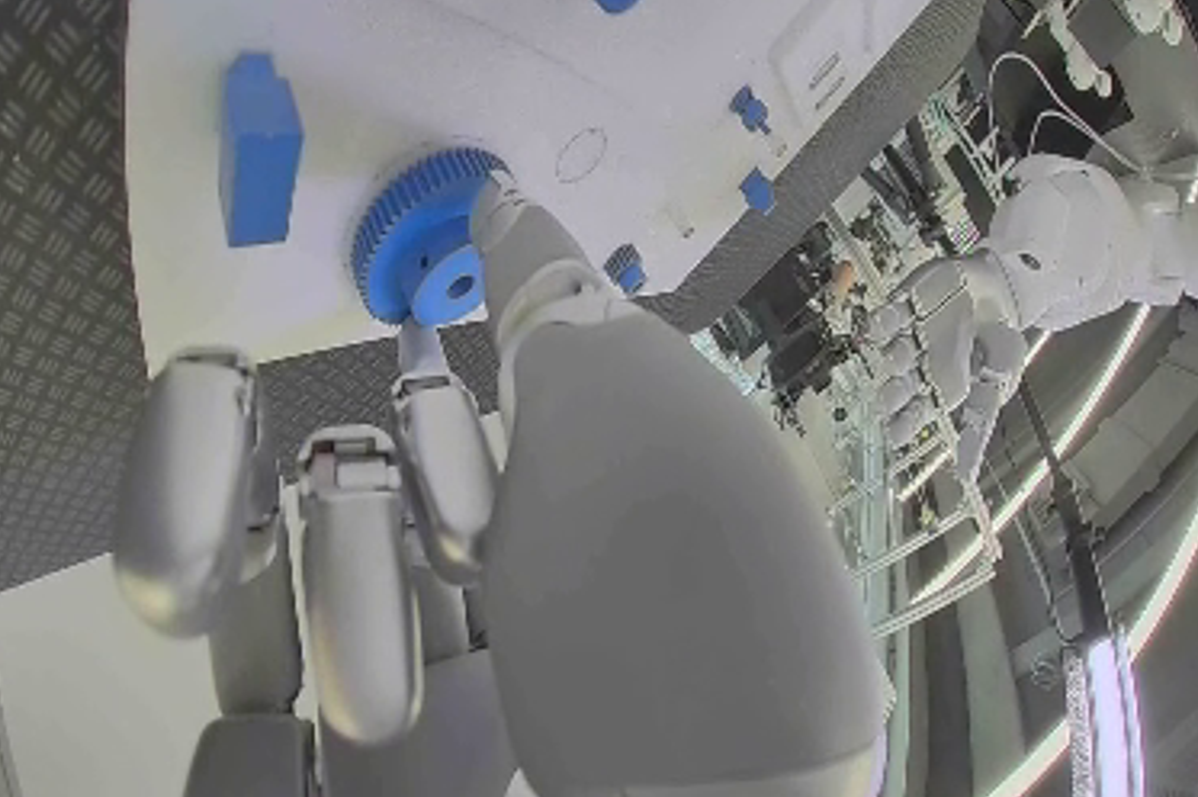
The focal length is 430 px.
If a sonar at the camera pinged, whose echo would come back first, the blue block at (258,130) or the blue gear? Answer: The blue block
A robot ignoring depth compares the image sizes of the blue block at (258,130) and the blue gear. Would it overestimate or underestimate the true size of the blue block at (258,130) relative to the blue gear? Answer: Overestimate
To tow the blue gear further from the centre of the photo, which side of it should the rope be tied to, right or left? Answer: Left
